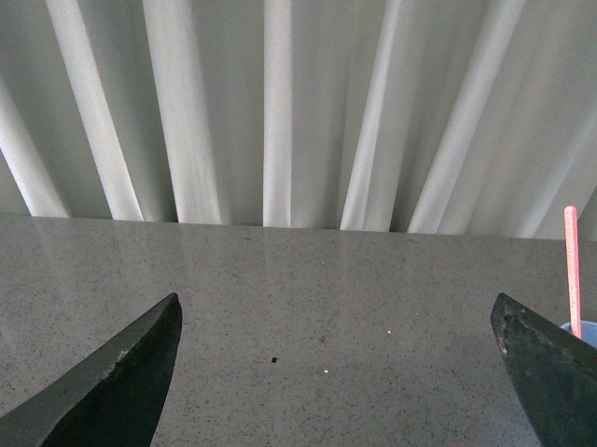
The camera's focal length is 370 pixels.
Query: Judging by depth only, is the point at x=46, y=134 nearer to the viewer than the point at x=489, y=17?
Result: No.
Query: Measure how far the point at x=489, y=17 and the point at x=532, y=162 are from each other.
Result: Around 25.8cm.
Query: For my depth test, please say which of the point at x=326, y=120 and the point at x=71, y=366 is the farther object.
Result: The point at x=326, y=120.
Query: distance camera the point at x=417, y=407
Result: Around 37.7cm.
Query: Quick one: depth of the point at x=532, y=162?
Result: Around 60.2cm.
